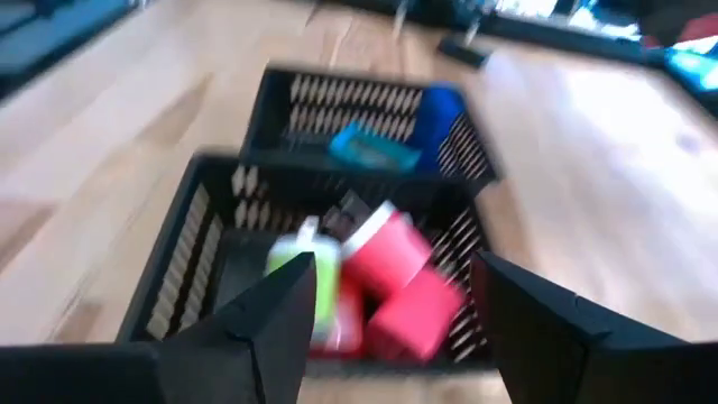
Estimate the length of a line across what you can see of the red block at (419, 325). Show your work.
Physical size ≈ 2.9 cm
Opposite edges: (389, 300), (440, 343)
Size in the image = √((440 - 389)² + (343 - 300)²) = 67 px
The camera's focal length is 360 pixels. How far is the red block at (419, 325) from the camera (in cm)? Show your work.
Depth = focal length · physical size / size in the image = 360 · 2.9 / 67 = 15.6 cm
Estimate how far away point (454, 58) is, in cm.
45.5
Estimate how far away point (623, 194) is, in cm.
32.0
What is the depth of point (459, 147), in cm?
26.4
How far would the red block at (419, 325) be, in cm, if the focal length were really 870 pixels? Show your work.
Depth = focal length · physical size / size in the image = 870 · 2.9 / 67 = 37.7 cm
